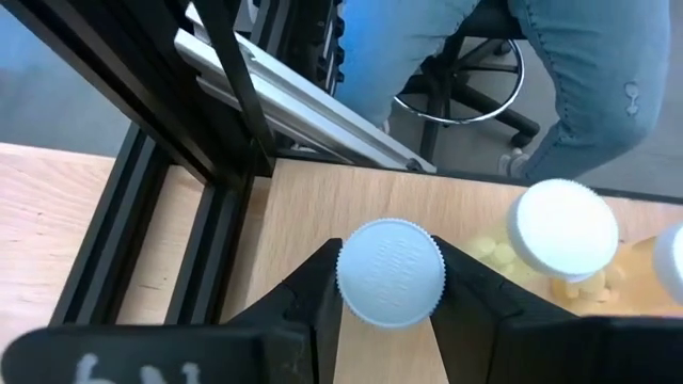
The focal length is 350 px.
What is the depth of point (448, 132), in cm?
94.0
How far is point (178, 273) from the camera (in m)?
0.18
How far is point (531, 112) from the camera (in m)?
0.98
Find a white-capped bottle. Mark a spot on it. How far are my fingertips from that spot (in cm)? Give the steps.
Where the fingertips would meet: pixel (379, 254), depth ≈ 10.9 cm
White-capped bottle: pixel (390, 270), depth ≈ 8.5 cm
Forward = object depth - fingertip depth = 8.5 - 10.9 = -2.4 cm
Right of the fingertips ≈ 0.0 cm
Down from the fingertips ≈ 0.0 cm
Total distance = sqrt(forward^2 + right^2 + down^2) = sqrt((-2.4)^2 + 0.0^2 + 0.0^2) = 2.4 cm
